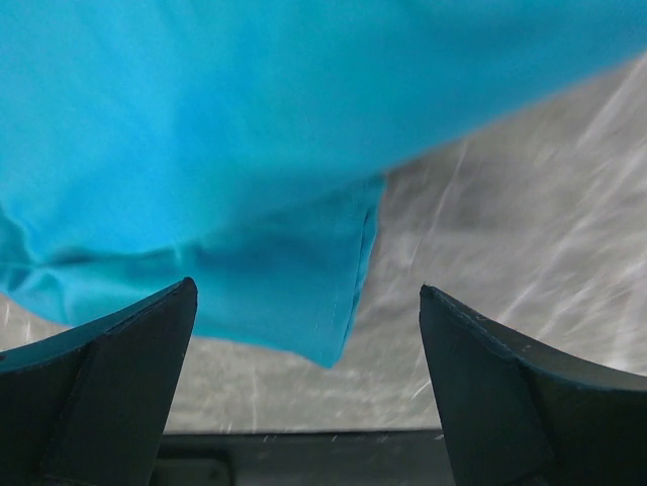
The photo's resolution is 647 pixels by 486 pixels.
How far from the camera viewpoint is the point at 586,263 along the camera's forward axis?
0.687 feet

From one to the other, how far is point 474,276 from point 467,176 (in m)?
0.058

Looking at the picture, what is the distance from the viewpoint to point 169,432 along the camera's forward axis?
27.1cm

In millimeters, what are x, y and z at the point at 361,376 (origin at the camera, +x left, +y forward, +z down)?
(-25, 247, 81)

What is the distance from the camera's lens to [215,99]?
0.167 m

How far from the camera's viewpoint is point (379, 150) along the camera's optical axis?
0.576ft

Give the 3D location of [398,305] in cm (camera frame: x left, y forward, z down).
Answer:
(-4.3, 22.1, 3.3)

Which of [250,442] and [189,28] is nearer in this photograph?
[189,28]

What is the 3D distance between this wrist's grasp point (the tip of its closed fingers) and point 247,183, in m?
0.065

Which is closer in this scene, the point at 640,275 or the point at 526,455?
the point at 526,455

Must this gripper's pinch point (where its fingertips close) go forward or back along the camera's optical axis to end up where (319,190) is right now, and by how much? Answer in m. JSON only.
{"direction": "forward", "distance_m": 0.035}

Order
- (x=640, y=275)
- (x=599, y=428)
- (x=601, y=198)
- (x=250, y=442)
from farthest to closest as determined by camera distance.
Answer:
(x=250, y=442) → (x=640, y=275) → (x=601, y=198) → (x=599, y=428)

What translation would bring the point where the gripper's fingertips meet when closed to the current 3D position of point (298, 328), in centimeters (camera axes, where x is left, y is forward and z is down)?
(0.6, 5.9, 2.6)

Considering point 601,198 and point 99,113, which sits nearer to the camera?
point 99,113

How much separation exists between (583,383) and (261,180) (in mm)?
149

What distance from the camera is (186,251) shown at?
0.197 m

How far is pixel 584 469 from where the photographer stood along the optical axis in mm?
59

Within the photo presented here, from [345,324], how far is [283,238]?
2.23 inches

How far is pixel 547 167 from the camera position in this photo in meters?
0.184

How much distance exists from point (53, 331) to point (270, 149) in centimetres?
17.0

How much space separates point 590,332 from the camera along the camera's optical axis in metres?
0.232

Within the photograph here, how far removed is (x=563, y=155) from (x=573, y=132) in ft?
0.035

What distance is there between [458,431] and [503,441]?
0.028 meters

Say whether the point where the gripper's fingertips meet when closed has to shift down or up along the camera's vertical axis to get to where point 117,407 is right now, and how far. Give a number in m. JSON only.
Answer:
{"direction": "down", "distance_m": 0.021}

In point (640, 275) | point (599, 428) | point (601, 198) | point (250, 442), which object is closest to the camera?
point (599, 428)

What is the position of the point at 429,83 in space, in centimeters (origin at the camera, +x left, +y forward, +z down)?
(-4.4, 16.3, -6.7)

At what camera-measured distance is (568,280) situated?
0.215 m
